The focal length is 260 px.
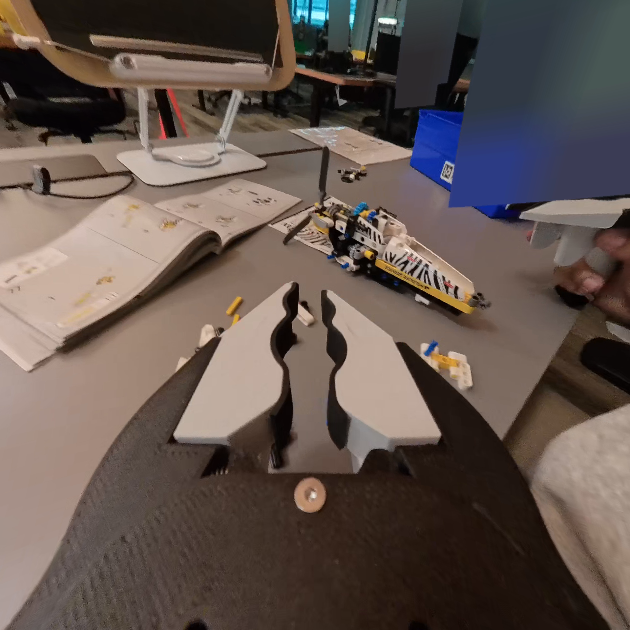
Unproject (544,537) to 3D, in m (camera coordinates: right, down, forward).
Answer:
(0.042, 0.041, 0.048)

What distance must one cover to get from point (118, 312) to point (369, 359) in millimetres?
236

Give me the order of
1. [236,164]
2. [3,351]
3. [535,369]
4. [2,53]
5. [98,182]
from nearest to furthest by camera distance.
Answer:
[3,351]
[535,369]
[98,182]
[236,164]
[2,53]

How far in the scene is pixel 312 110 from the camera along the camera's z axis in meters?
2.31

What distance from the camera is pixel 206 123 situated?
3.33 m

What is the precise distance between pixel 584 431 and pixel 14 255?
0.51 meters

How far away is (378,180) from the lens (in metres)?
0.53

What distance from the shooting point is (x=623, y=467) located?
6.06 inches

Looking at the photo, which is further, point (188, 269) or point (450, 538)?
point (188, 269)

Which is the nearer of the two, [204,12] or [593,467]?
[593,467]

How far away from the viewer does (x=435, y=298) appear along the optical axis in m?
0.26

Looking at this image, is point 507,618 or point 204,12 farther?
point 204,12

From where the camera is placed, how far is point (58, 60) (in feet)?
0.91

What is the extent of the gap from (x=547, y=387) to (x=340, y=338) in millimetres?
244

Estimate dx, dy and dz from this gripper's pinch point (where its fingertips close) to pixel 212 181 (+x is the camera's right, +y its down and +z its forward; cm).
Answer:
(-17.2, -20.9, 28.9)

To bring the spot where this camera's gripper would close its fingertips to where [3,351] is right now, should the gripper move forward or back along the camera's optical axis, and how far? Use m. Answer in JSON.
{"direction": "forward", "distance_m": 0.040}

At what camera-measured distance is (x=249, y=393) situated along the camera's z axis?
0.07 meters

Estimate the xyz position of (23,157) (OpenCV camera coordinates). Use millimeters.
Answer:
(-468, -253, 425)

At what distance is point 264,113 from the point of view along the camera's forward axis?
403.8 cm

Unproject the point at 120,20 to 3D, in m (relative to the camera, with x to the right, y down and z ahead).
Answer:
(-0.215, -0.325, 0.291)

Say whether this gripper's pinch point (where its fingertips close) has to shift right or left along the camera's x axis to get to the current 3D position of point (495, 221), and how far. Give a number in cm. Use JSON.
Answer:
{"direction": "right", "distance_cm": 30.6}

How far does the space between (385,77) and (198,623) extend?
3342mm

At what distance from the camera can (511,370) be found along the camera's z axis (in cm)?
23.2

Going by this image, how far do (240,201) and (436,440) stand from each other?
413mm

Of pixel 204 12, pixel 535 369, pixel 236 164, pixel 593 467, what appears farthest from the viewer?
pixel 236 164

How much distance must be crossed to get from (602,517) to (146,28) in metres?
0.59

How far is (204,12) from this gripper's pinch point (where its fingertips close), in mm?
436
